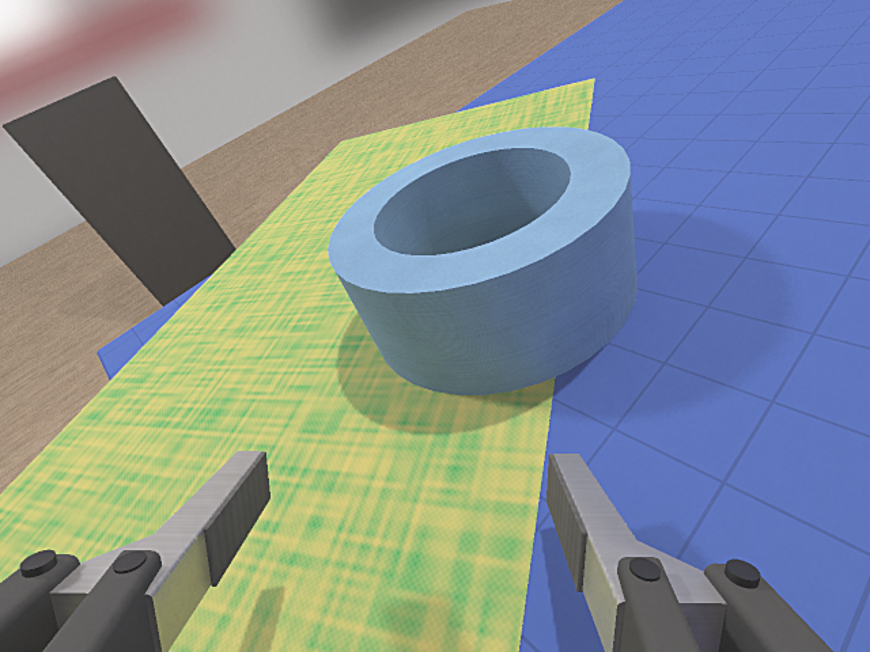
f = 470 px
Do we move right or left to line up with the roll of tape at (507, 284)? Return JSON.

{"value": "right"}

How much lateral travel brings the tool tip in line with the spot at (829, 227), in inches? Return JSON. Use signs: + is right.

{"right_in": 5.9}

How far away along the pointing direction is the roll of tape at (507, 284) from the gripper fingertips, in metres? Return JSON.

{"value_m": 0.029}

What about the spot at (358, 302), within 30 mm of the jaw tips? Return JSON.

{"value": false}

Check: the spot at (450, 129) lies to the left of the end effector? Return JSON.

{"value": false}

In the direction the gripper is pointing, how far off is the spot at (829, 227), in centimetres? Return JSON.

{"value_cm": 7.5}

